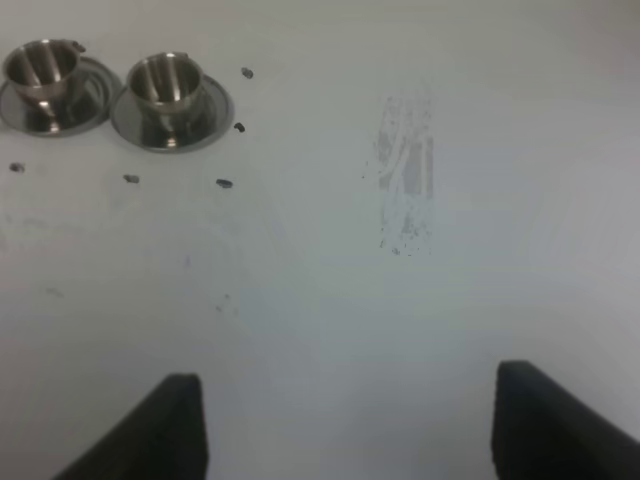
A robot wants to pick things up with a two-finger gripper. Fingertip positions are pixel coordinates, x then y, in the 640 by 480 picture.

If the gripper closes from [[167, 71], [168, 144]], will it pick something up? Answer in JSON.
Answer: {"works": true}

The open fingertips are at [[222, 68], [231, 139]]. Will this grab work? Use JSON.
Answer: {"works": false, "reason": "slips"}

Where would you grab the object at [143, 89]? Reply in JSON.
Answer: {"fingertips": [[119, 114], [223, 98]]}

